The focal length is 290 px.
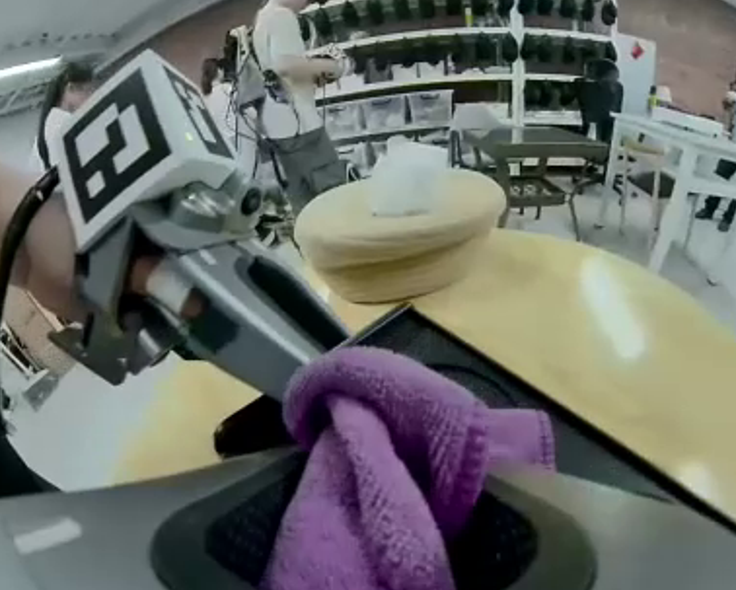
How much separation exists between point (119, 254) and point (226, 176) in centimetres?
7.3

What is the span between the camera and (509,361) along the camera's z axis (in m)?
0.23

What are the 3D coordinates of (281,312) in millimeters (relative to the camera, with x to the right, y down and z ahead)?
(-42, 8, 138)

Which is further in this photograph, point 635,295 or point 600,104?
point 600,104

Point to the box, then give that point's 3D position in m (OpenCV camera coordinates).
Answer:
[585, 448], at (0.096, 0.068, 0.102)

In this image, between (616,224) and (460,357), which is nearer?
(460,357)

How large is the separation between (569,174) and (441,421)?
3.54 m

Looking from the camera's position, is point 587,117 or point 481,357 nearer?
point 481,357

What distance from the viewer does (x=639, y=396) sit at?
0.17 m

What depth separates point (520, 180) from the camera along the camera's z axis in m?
1.72

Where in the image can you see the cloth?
(368,495)

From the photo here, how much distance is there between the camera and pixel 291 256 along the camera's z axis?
213.1 centimetres

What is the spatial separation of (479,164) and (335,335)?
6.330 ft

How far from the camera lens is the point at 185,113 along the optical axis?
0.367 ft

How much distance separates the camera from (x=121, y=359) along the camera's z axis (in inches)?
5.27

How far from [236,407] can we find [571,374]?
0.29 m

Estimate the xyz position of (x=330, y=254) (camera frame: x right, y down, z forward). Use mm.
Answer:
(-36, -38, 272)

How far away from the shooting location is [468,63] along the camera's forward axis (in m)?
2.19

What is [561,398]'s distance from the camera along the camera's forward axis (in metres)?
0.19
